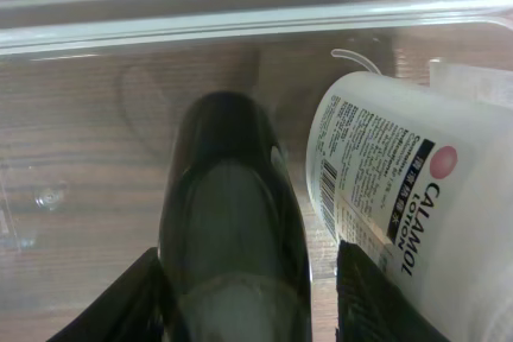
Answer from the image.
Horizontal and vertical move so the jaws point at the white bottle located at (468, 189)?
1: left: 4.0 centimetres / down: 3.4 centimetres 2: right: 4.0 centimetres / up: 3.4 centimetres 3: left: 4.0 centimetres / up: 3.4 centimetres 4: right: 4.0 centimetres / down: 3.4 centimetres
2: right: 4.0 centimetres / up: 3.4 centimetres
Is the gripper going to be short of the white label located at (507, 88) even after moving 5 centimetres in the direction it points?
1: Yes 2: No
1: Yes
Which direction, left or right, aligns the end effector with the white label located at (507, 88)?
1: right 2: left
1: right
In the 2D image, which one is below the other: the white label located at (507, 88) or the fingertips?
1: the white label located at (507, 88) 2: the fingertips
2: the fingertips
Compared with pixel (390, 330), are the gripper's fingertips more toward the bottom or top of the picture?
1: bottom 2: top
2: top
